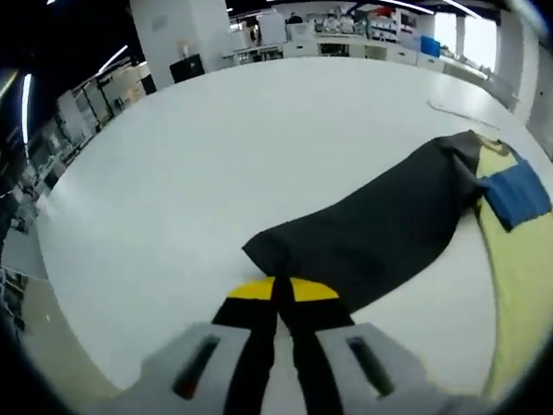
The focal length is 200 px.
How far would I have to move to get from point (176, 284) to the black sleeve at (375, 234) in a straight line?
(A) 366 millimeters
(B) 130 millimeters
(C) 184 millimeters
(D) 259 millimeters
(C) 184 millimeters
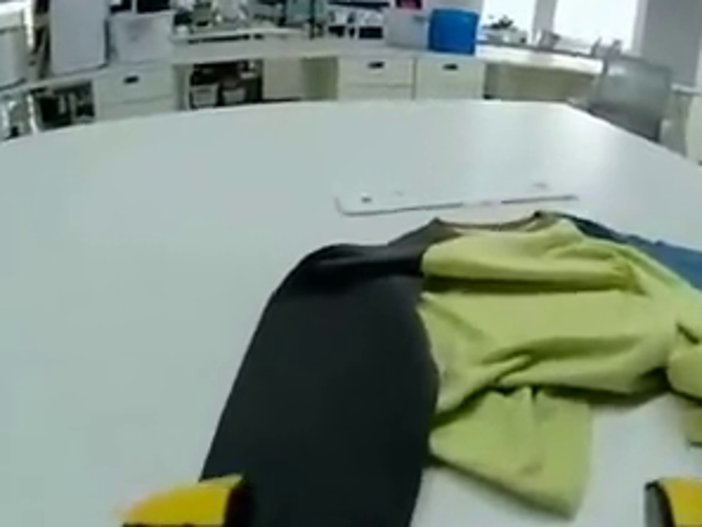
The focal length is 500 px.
How far would I have to move to get from the thin pale strip at (450, 199) to point (105, 95) in a straight line?
(A) 2100 millimeters
(B) 3102 millimeters
(A) 2100 millimeters
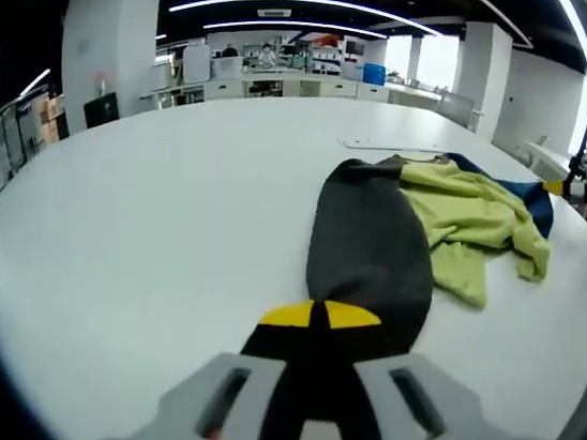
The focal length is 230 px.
How far would I have to move to get from point (464, 52) to the white table at (159, 202) in a straight line?
(A) 8594 millimeters
(B) 5032 millimeters
(C) 14676 millimeters
(B) 5032 millimeters
